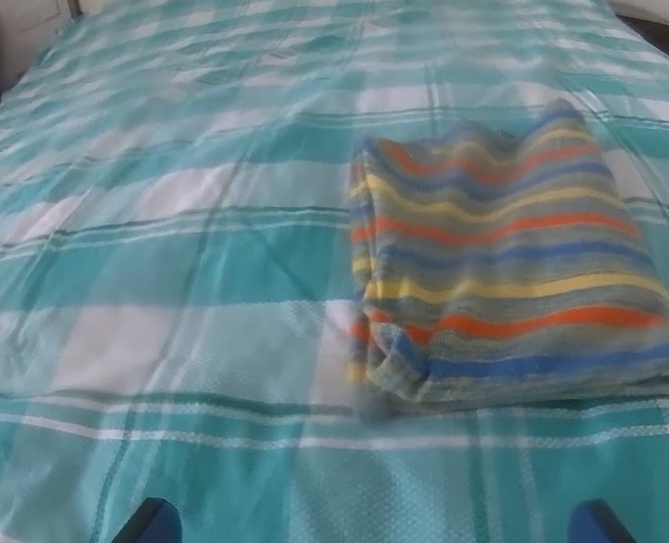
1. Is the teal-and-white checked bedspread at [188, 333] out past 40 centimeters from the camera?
Nope
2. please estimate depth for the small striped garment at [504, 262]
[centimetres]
25.4
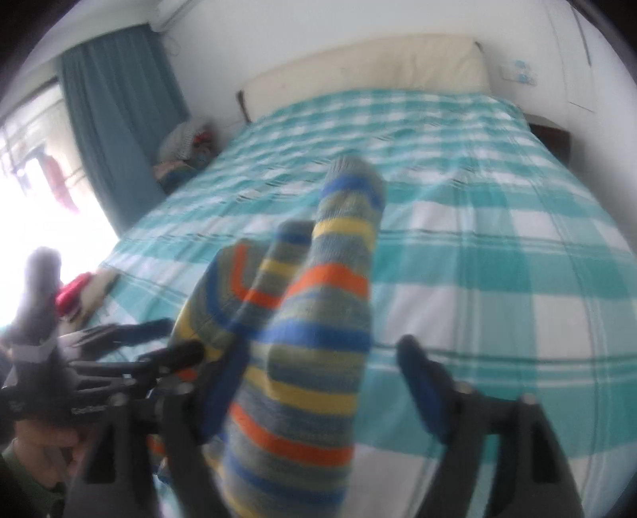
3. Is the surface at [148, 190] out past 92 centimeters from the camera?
Yep
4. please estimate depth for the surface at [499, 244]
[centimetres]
24.3
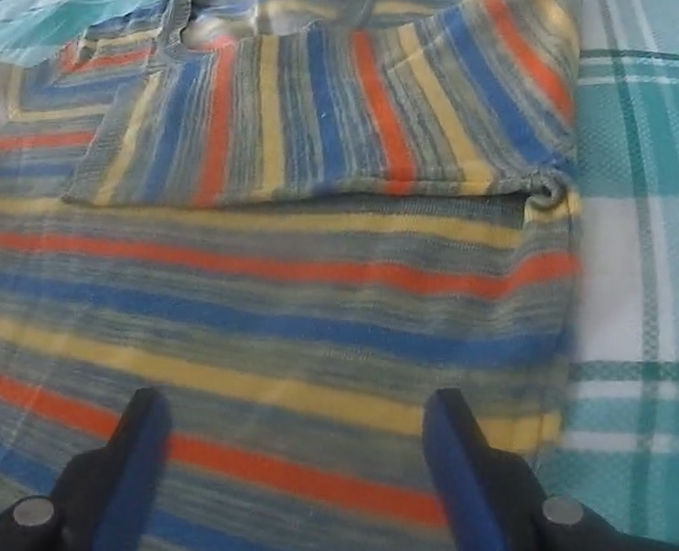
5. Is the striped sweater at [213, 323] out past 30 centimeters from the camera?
Nope
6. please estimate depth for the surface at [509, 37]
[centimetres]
25.8
